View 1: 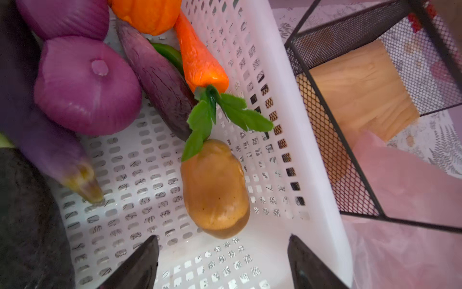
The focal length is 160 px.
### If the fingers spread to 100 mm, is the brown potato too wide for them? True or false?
False

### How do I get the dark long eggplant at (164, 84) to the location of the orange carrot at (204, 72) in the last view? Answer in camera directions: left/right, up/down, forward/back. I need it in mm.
39 mm right, 4 mm up, 15 mm back

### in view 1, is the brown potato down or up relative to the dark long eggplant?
Down

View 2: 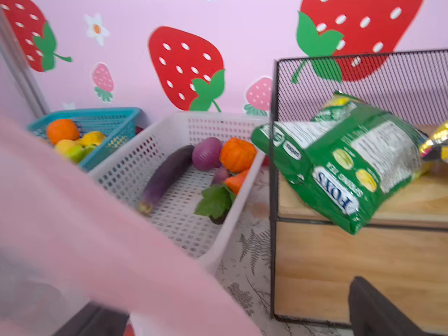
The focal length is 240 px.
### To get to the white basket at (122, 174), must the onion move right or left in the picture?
Left

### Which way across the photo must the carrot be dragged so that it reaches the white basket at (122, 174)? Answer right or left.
Left

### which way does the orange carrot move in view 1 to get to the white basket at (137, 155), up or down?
Down

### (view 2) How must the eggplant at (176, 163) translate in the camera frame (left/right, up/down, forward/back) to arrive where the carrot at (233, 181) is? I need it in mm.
122 mm right, 24 mm down, 107 mm back

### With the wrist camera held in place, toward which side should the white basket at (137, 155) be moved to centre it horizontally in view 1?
Right

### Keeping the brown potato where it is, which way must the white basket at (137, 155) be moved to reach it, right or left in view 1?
Right

